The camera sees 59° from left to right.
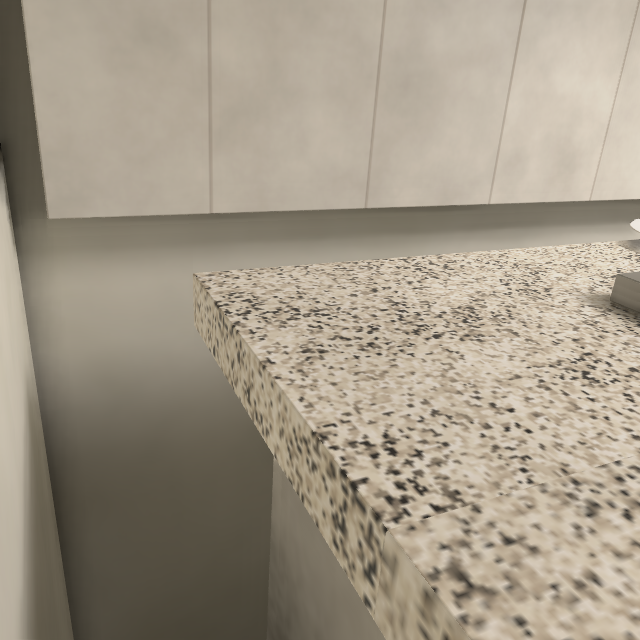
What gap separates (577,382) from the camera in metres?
0.419

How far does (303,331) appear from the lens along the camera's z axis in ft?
1.550

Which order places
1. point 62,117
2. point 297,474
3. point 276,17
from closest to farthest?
point 297,474 → point 62,117 → point 276,17

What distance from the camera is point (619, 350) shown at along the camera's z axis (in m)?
0.478

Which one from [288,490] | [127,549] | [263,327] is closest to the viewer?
[263,327]

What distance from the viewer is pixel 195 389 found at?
0.887 m

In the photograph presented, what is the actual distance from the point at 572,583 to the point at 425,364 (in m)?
0.203

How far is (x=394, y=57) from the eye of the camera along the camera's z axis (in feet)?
2.405

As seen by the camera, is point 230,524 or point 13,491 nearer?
point 13,491

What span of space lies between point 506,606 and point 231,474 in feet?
2.609

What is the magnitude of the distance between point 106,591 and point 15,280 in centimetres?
60.1

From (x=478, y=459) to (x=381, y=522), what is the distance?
0.081 meters

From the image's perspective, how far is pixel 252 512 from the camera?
1.033 metres

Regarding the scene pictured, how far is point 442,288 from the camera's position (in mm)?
596

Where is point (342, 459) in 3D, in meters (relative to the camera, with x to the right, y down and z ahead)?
(0.012, 0.077, 0.316)

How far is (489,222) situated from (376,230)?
0.755 feet

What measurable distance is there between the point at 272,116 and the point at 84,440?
1.755 feet

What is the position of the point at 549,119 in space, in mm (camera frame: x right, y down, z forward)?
(352, -308, 876)

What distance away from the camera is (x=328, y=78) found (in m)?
0.707

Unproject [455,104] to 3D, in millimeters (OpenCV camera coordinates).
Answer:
(189, -301, 797)

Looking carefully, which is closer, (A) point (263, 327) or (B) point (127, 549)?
(A) point (263, 327)

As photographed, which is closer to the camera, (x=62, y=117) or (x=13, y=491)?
(x=13, y=491)

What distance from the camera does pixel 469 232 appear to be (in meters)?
0.998
